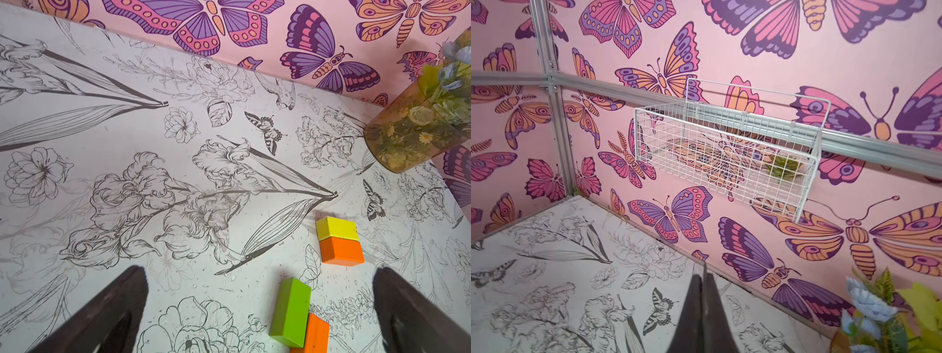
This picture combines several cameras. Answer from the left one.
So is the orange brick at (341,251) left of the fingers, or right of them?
right
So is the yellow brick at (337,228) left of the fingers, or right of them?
right
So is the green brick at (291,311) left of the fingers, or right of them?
right
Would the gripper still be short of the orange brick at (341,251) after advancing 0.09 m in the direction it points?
yep
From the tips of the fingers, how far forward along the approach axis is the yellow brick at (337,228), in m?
0.222 m
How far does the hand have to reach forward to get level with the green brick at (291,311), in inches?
4.2 in
